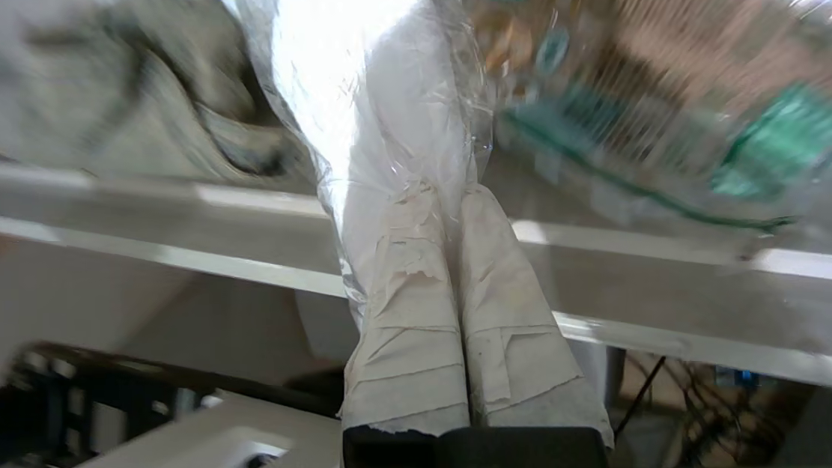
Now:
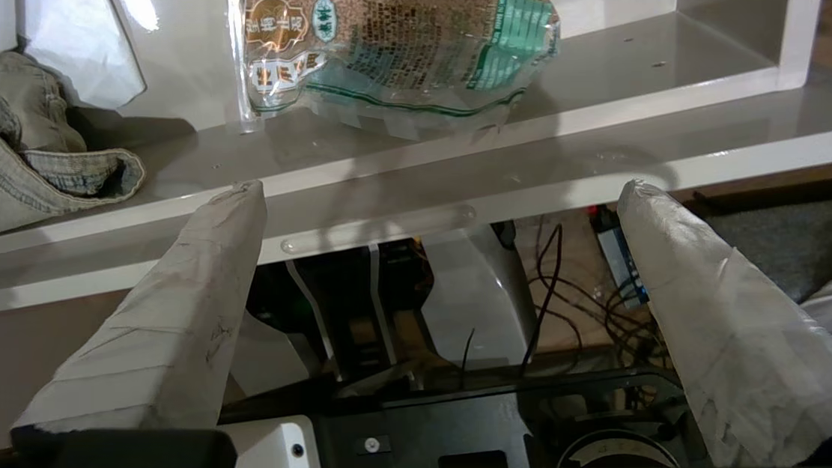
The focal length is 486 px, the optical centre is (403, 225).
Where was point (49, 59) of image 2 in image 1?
[237, 5]
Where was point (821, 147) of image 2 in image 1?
out of view
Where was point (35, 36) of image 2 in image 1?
out of view
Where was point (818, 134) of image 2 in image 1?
out of view
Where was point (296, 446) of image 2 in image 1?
out of view
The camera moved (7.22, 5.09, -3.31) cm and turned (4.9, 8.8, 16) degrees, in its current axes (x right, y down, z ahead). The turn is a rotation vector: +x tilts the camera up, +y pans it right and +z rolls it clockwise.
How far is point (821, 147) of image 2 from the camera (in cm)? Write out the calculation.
Same point in image 1: out of view, so can't triangulate
Depth by eye ~ 24.1 cm
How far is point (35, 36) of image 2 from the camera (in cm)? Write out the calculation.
Same point in image 1: out of view, so can't triangulate
Depth by eye ~ 43.4 cm
